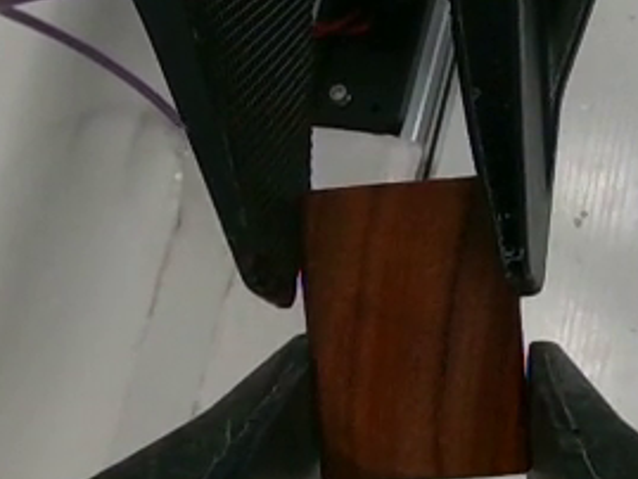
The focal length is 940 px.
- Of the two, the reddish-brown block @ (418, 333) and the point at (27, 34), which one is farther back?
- The point at (27, 34).
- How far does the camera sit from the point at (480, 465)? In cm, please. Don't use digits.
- Thirteen centimetres.
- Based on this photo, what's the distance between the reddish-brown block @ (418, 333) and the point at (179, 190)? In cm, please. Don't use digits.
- Forty-six centimetres.
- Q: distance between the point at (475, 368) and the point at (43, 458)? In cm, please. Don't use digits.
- Forty-seven centimetres.
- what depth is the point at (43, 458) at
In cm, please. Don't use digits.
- Fifty-five centimetres.
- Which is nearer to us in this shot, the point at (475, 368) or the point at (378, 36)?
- The point at (475, 368).
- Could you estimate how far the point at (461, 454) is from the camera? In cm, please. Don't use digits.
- Thirteen centimetres.
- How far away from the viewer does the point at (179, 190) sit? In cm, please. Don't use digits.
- Fifty-eight centimetres.
